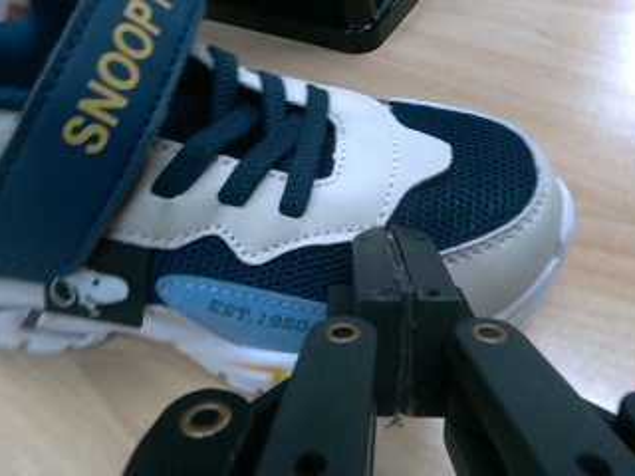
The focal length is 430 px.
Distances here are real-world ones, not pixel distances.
How much distance lies between the spot at x=610, y=40 and the spot at x=253, y=189, point to point? Round it. Spell it out.
Seven inches

How distant is the spot at x=413, y=84 from the spot at x=316, y=80? Round it. Spell it out.
Two inches

What depth would a depth sensor at the camera report for the spot at x=413, y=84? Round it. Spell it out.
Eight inches

How far would I have to move to get from the spot at x=272, y=203 to the spot at x=72, y=250 in a straight line? Round it. Spell it out.
Two inches

camera distance: the spot at x=272, y=203 less than the spot at x=610, y=40?
Yes

What is the depth value of the spot at x=72, y=250? Round it. Spell it out.
Four inches

Could you figure out which of the spot at x=316, y=80 and the spot at x=364, y=302 is farther away?
The spot at x=316, y=80

